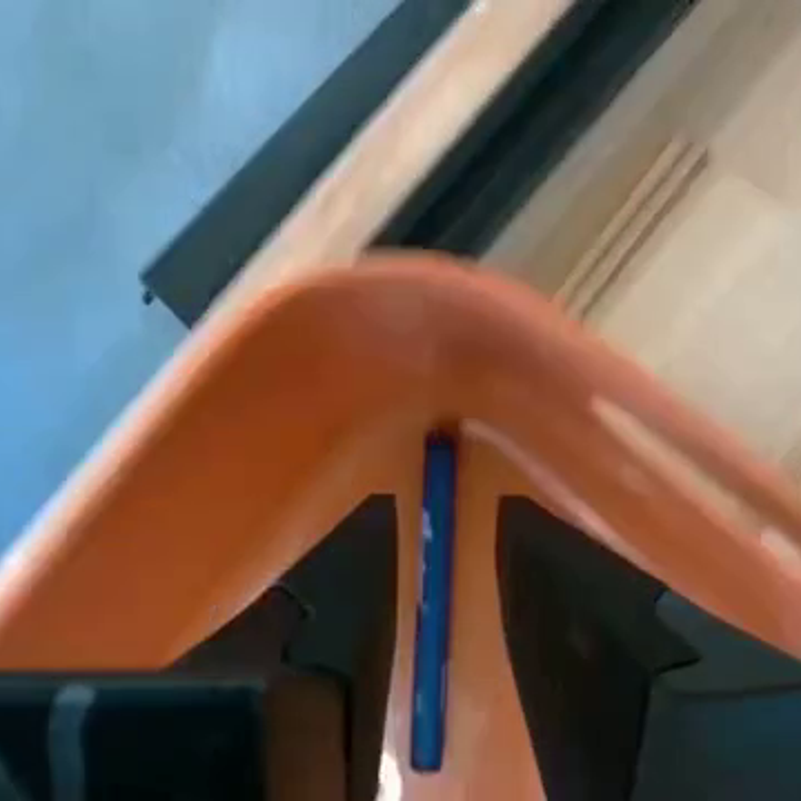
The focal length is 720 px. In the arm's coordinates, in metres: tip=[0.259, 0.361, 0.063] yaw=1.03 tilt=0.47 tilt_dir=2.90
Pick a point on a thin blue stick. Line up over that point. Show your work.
Thin blue stick: at (434, 612)
Where the gripper would land: (475, 513)
Gap right in the picture: about -0.010 m
Gap up in the picture: about -0.025 m
Picture right, in the arm's axes = (cos(yaw), sin(yaw)) = (cos(1.03), sin(1.03)) = (0.515, 0.857)
Picture up, in the arm's axes = (-sin(yaw), cos(yaw)) = (-0.857, 0.515)
Move = gap right * picture right + gap up * picture up = -0.010 * (0.515, 0.857) + (-0.025) * (-0.857, 0.515) = (0.016, -0.021) m
Goal = tip + move = (0.259, 0.361) + (0.016, -0.021) = (0.275, 0.340) m
Distance to move = sqrt(0.016^2 + (-0.021)^2) = 0.026 m
Already lined up (within 0.02 m)? 0.026 >= 0.02, so no
